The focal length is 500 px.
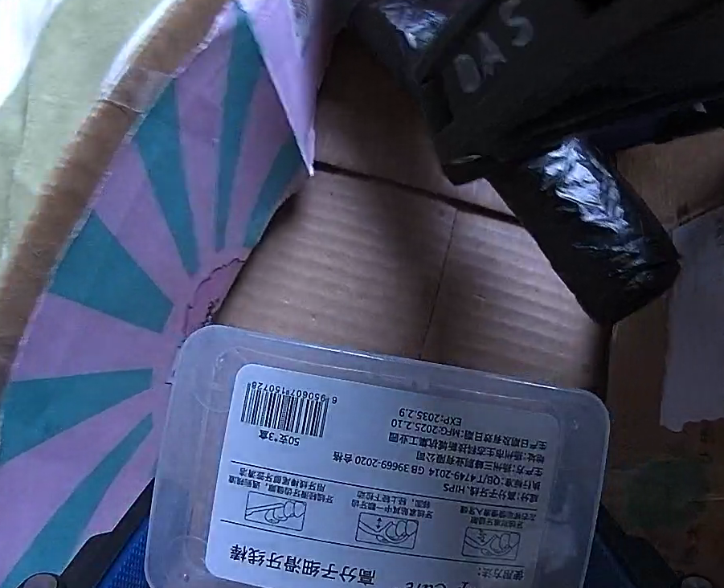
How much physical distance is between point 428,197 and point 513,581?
0.476 feet

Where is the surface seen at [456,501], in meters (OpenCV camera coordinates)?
(0.016, 0.035, 0.079)

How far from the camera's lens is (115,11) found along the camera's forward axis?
0.209 metres

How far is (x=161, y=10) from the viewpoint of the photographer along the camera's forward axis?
21.0 centimetres

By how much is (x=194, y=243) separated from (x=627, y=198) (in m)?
0.114

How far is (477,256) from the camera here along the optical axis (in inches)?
7.20

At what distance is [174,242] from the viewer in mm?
122

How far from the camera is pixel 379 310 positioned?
17.5cm

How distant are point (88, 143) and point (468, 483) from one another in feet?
0.313

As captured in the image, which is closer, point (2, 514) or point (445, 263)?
point (2, 514)

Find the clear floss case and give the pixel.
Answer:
(379, 496)

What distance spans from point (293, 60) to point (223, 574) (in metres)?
0.143

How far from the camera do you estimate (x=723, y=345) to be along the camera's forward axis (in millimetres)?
108

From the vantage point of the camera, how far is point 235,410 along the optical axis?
0.084m

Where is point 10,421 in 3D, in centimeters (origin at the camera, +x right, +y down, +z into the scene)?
(-6.6, 2.1, 7.3)

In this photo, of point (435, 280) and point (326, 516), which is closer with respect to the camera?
point (326, 516)

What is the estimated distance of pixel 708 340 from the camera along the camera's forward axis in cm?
11.4

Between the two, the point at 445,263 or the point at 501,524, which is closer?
the point at 501,524
